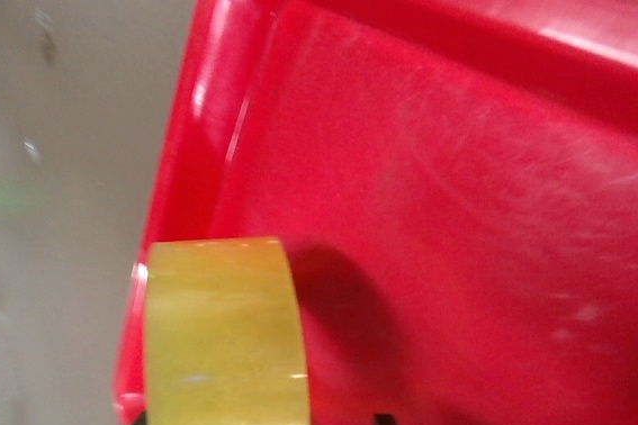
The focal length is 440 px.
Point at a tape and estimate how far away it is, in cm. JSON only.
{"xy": [226, 377], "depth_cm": 12.2}
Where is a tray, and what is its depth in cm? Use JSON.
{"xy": [476, 225], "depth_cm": 15.8}
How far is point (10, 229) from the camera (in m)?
0.541
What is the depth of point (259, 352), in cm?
12.6
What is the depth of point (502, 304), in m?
0.156
